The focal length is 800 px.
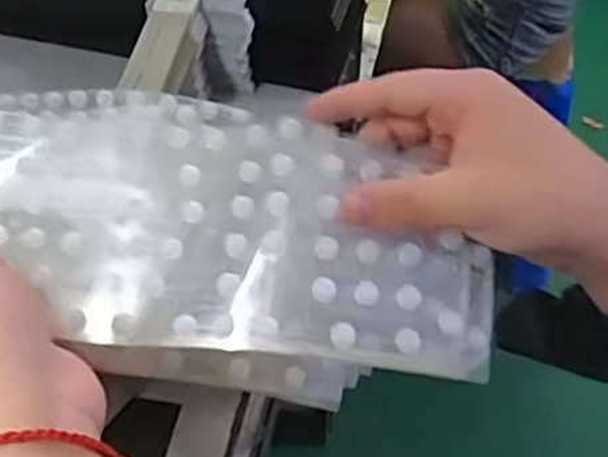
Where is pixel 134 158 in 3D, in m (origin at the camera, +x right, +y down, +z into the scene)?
(-0.086, -0.035, 0.403)

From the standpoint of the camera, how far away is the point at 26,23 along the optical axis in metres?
0.626

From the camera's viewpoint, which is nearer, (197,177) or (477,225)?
(477,225)

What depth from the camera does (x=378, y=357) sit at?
0.349 metres

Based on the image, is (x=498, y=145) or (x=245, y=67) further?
(x=245, y=67)

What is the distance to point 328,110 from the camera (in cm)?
37.5

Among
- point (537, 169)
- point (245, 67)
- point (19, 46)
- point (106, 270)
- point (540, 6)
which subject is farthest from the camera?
point (540, 6)

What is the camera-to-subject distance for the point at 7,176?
0.404m

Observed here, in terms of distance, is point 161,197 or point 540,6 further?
point 540,6

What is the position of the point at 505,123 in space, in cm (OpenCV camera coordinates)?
(8.9, -4.6, 35.0)

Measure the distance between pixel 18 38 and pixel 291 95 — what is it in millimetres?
231

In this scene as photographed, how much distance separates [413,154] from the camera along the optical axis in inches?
14.86

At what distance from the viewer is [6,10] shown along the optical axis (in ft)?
2.037

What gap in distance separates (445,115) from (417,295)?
0.269 feet

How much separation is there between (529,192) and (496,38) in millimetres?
932

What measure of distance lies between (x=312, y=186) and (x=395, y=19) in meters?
0.814

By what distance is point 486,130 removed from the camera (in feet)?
1.136

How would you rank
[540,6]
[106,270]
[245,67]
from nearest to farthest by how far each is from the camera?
[106,270]
[245,67]
[540,6]

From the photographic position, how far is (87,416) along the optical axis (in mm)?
293

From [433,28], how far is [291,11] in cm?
67.0

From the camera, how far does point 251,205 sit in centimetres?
37.1

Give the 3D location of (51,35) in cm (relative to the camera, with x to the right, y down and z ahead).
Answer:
(-20.2, -15.4, 63.0)

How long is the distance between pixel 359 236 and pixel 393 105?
0.063 meters
